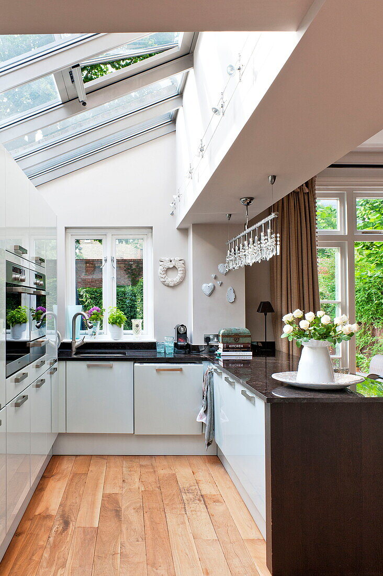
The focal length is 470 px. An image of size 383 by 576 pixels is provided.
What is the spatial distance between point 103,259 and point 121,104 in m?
1.64

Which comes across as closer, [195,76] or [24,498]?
[24,498]

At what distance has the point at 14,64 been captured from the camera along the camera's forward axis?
258 centimetres

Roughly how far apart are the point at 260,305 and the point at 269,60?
118 inches

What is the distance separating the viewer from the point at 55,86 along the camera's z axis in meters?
3.01

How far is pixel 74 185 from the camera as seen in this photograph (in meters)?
4.75

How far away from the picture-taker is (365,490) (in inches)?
85.1

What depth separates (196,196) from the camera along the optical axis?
3.43 metres

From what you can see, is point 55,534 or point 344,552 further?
point 55,534

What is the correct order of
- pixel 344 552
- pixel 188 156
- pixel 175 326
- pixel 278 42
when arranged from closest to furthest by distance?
pixel 278 42 → pixel 344 552 → pixel 188 156 → pixel 175 326

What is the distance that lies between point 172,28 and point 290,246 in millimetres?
3322

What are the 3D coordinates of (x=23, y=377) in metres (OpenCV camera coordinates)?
(-0.95, 0.50, 2.63)

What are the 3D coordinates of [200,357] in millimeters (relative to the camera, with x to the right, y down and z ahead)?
(78, 595, 3967)

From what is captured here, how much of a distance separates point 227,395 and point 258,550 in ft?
3.38

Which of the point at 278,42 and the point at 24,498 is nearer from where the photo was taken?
the point at 278,42

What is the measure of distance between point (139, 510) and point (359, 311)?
351 cm

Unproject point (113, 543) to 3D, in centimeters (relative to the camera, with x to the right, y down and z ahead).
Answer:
(-42, 136, 247)

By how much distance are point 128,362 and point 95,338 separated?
0.90 meters

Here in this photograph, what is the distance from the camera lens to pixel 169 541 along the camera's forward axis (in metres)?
2.51

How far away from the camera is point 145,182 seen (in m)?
4.82

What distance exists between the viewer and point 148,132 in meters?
4.69

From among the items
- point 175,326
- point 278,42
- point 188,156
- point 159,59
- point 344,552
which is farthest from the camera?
point 175,326

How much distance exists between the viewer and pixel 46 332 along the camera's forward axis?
352 cm
